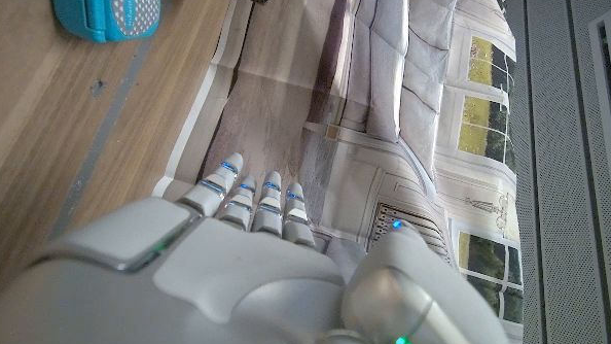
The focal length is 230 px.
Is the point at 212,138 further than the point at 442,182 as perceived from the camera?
No

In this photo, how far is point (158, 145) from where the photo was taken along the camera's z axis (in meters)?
0.355

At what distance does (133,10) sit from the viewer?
6.87 inches

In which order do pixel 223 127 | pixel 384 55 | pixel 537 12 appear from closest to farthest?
pixel 223 127 < pixel 384 55 < pixel 537 12

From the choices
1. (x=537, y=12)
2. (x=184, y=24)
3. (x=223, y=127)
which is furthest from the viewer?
(x=537, y=12)

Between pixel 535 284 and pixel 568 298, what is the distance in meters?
0.111

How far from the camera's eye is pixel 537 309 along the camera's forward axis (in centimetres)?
105.3

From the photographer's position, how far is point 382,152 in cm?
46.0

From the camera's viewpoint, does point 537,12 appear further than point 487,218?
Yes

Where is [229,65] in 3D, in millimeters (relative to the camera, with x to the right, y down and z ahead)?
(-159, -205, 479)

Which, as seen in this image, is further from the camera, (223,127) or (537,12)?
(537,12)

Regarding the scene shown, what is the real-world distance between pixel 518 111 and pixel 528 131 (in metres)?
0.139

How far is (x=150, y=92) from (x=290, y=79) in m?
0.256

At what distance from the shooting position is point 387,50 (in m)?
0.576

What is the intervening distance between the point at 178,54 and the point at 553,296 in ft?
5.263

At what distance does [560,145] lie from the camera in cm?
116.3

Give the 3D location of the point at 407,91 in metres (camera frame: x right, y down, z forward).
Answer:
(0.261, -0.190, 0.591)

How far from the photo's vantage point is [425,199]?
1.552ft

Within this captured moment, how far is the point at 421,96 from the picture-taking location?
616 mm

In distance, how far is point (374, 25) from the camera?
57.8 centimetres

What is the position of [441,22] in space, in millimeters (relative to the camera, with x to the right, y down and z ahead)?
(411, -417, 705)

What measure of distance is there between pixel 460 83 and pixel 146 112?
76.1 cm

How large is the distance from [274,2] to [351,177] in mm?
373
